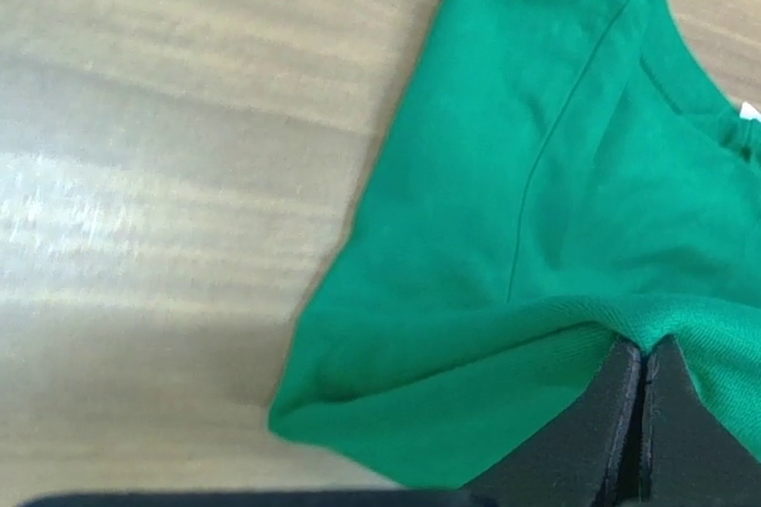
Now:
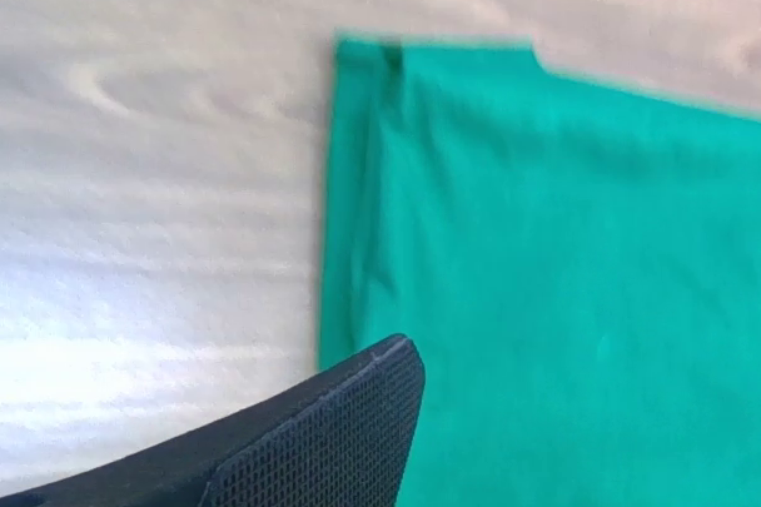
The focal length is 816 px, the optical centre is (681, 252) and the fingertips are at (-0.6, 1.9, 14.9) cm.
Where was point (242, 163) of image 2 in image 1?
out of view
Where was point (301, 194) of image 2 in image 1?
[345, 42]
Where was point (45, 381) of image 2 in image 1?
[50, 201]
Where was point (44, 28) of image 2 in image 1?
out of view
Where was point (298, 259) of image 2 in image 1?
[339, 112]
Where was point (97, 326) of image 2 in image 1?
[110, 149]
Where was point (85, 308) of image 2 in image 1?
[99, 128]
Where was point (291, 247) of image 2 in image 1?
[330, 97]
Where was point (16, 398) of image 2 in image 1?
[17, 215]
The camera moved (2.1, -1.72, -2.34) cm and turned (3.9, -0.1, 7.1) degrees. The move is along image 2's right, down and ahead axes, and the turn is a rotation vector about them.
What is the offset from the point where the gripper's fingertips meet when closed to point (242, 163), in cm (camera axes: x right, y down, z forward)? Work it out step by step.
Match in image 1: out of view, so can't triangulate
Depth by eye ~ 30.4 cm
Right of the camera ~ -16.5 cm
Down from the camera ~ -3.4 cm
Offset = (right, down, depth) - fingertips = (-16.5, -3.4, 30.4) - (-0.6, 1.9, 14.9) = (-15.9, -5.3, 15.5) cm
Between the fingers? no
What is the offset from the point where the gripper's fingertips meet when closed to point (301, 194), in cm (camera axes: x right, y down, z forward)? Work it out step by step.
Match in image 1: (345, 42)
Lens distortion: small
Without the rotation = (345, 42) rotated by (-3.9, 0.1, -7.1) degrees = (331, 142)
Parallax in y = 142 - 194 = -52 px
Pixels from centre = 142 - 252 = -110 px
Depth = (focal length * move down - pixels from centre * move ahead) / parallax = (816 * (-1.72) - (-110) * (-2.34)) / (-52) = (-1403.52 - 257.4) / (-52) = -1660.92 / (-52) = 31.9 cm
Right of the camera = (x - centre x) * depth / focal length = (301 - 681) * 31.9 / 816 = -14.9 cm
Down from the camera = (y - centre y) * depth / focal length = (194 - 252) * 31.9 / 816 = -2.3 cm
Offset = (right, down, depth) - fingertips = (-14.9, -2.3, 31.9) - (-0.6, 1.9, 14.9) = (-14.3, -4.2, 17.0) cm
Between the fingers? no
